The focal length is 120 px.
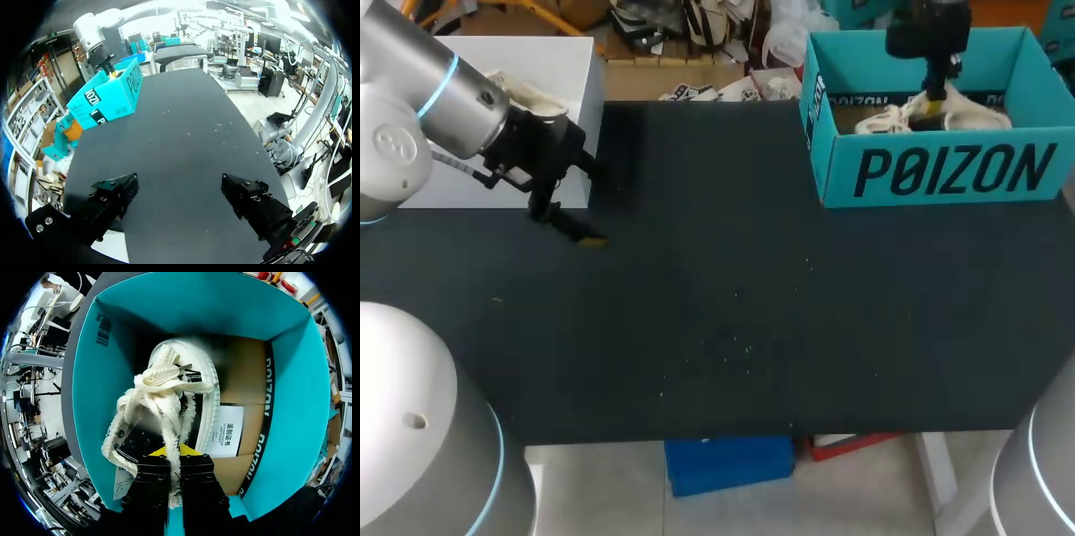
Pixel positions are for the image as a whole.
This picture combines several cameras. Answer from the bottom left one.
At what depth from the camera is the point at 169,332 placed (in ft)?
0.636

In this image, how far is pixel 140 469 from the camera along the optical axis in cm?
7.4

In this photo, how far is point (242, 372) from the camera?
0.635ft

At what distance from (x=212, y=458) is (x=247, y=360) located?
21.5 centimetres

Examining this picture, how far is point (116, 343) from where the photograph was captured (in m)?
0.131

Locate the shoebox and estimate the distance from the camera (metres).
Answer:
[88,382], 0.096 metres

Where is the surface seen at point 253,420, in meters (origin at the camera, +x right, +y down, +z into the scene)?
(0.155, 0.036, 0.198)

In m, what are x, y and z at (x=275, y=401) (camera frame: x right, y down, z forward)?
(0.180, -0.002, 0.154)

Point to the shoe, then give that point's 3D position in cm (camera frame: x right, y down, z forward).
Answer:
(165, 377), at (-0.9, -2.2, 9.8)

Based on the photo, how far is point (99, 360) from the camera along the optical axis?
106 mm

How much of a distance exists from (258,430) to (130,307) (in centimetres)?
31.1

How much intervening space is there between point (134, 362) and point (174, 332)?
9.7 cm

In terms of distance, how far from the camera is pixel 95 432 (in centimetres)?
10.4

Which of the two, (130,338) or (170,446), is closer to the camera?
(170,446)

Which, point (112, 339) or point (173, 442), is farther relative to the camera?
point (112, 339)

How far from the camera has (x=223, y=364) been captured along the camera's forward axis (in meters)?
0.199

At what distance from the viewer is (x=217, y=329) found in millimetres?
170

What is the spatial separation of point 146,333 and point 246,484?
404 mm

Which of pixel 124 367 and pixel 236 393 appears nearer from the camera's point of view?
pixel 124 367
